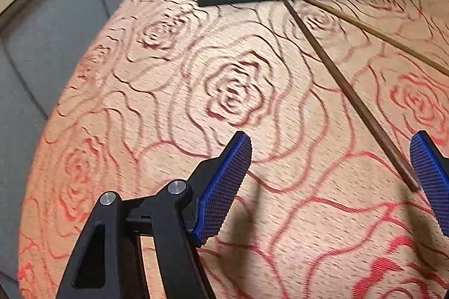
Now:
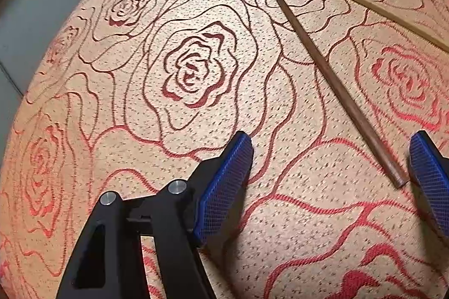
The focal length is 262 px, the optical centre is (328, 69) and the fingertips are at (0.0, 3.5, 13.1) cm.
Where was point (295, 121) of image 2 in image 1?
[328, 138]
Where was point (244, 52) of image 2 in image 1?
[279, 79]
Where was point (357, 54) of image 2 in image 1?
[377, 82]
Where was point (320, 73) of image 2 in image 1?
[347, 98]
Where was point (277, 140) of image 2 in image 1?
[315, 154]
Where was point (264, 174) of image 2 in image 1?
[305, 181]
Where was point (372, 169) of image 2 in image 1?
[393, 176]
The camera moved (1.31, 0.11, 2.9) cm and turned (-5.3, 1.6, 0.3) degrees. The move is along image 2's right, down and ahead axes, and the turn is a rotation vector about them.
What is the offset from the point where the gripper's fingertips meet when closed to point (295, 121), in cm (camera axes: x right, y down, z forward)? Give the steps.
In image 1: (328, 138)
Lens distortion: small
With the camera's turn undone = (328, 138) rotated by (5.3, -1.6, -0.3) degrees = (321, 113)
Parallax in x = 321 - 295 = 26 px
Pixels from centre = 321 - 328 = -7 px
Depth = (focal length * move right - pixels from centre * move ahead) / parallax = (262 * 1.31 - (-7) * 2.9) / 26 = (343.22 - (-20.3)) / 26 = 363.52 / 26 = 14.0 cm
Right of the camera = (x - centre x) * depth / focal length = (295 - 328) * 14.0 / 262 = -1.8 cm
Down from the camera = (y - centre y) * depth / focal length = (121 - 69) * 14.0 / 262 = 2.8 cm
From the fingertips = (right, down, depth) - fingertips = (-1.8, 2.8, 14.0) - (0.0, 3.5, 13.1) = (-1.8, -0.7, 0.9) cm
If I closed now, would that point be between the fingertips? maybe
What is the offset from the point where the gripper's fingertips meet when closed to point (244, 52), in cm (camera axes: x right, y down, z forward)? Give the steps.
In image 1: (279, 79)
Lens distortion: too large to triangulate
Estimated depth: about 17.0 cm
Right of the camera = (x - centre x) * depth / focal length = (244 - 328) * 17.0 / 262 = -5.5 cm
Down from the camera = (y - centre y) * depth / focal length = (52 - 69) * 17.0 / 262 = -1.1 cm
From the fingertips = (right, down, depth) - fingertips = (-5.5, -1.1, 17.0) - (0.0, 3.5, 13.1) = (-5.5, -4.6, 3.9) cm
If I closed now, would that point be between the fingertips? no
